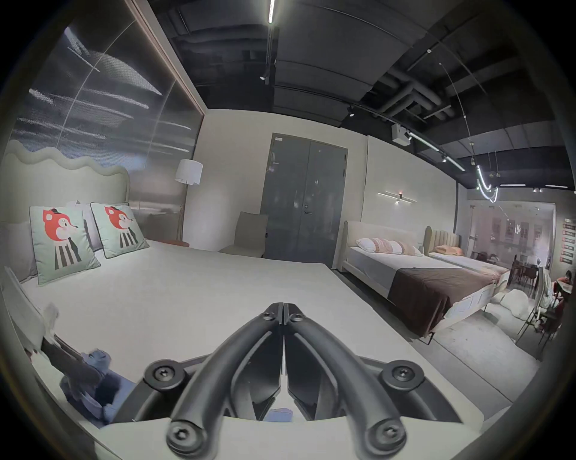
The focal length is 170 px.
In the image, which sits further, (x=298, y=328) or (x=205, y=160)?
(x=205, y=160)

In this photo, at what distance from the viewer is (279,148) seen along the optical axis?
2.777 metres

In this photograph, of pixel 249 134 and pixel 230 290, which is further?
pixel 249 134

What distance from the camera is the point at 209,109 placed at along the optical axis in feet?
8.207

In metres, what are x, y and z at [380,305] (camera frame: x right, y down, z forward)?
(1.088, 0.884, 1.700)

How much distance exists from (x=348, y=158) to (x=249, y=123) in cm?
196.8

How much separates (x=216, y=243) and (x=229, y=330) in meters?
2.554

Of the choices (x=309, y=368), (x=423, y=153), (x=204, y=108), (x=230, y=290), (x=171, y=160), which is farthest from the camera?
(x=423, y=153)

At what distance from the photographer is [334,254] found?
3128 millimetres

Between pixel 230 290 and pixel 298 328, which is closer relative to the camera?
pixel 298 328

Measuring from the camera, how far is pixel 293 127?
9.060 ft

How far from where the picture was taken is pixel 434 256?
2.937 meters

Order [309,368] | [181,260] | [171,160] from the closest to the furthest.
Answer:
[309,368]
[181,260]
[171,160]

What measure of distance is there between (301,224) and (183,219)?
2.108 metres

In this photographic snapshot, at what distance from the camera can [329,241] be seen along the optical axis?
3.085 meters

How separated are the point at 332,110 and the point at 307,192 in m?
1.547

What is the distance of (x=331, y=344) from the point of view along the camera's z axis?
65mm

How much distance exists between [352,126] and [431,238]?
3.196 meters

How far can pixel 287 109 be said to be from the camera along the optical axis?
256.7 cm

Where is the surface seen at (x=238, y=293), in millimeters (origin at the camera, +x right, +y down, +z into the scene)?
(-215, 276, 696)

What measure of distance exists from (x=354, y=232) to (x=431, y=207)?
262.1 centimetres

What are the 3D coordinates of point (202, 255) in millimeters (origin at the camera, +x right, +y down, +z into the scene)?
(-626, 176, 1145)

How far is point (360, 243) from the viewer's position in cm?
273.6
